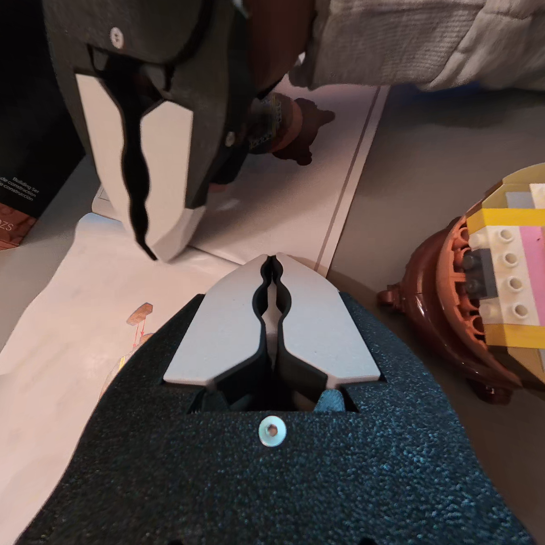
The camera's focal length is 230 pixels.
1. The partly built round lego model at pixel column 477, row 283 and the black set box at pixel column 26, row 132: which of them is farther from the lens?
the black set box
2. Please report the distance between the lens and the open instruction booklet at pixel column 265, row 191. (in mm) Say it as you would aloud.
one hundred sixty-one millimetres
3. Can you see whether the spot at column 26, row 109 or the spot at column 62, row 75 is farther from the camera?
the spot at column 26, row 109
